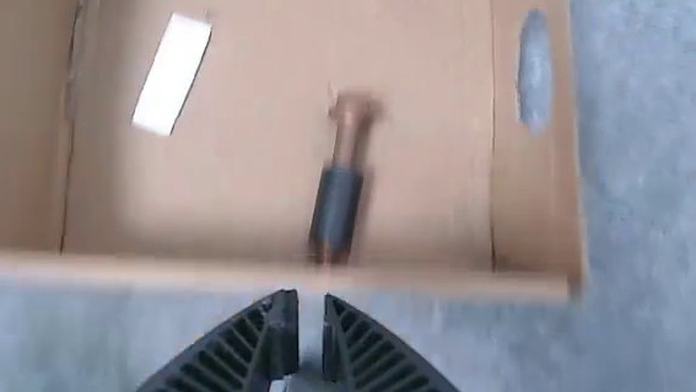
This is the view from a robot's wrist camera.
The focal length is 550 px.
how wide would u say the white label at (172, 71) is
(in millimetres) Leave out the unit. 19
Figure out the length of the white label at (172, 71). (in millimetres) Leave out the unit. 54
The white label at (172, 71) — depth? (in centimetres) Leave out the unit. 24.1
